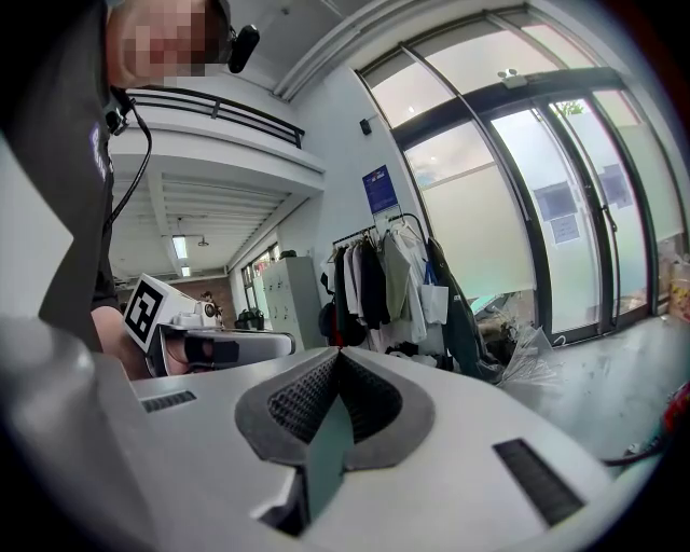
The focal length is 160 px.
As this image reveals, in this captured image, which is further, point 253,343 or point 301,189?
point 301,189

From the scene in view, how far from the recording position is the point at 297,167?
178.8 cm

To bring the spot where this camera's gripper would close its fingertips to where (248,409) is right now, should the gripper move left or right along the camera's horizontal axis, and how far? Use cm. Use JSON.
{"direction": "left", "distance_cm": 2.6}

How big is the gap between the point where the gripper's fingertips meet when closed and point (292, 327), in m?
2.203

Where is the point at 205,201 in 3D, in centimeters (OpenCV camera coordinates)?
(-192.7, -99.5, 182.5)

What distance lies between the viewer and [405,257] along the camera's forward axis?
1041 millimetres

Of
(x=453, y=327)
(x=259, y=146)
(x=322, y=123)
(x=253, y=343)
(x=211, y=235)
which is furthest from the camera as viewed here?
(x=211, y=235)

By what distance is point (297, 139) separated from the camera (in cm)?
216.6

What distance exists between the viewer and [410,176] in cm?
152.1

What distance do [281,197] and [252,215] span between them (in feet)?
2.434

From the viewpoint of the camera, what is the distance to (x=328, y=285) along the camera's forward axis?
5.576 ft

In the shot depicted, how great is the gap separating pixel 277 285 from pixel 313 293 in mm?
525

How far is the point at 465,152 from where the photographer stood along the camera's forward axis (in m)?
1.221

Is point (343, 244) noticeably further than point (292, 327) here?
No

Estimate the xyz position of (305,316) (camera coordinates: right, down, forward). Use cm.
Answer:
(-46.3, 60.7, 209.3)

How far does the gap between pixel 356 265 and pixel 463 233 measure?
1.141 m

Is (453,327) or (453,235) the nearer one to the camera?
(453,327)

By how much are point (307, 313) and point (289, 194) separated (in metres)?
1.859

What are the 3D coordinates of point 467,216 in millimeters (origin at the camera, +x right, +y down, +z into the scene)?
(1255, -541, 1330)

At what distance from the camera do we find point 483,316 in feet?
5.043

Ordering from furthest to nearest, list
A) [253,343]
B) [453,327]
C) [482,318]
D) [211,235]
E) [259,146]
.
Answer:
[211,235]
[482,318]
[259,146]
[453,327]
[253,343]

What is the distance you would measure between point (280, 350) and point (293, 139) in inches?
119.40

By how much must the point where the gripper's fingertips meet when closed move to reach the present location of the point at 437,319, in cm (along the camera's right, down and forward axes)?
(66.5, 28.1, 88.4)

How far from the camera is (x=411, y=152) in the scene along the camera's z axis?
5.211ft

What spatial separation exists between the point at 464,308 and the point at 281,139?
9.910ft

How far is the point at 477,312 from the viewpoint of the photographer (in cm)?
151.9

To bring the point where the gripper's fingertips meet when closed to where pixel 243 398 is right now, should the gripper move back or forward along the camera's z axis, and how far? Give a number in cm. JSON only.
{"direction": "back", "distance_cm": 6.0}
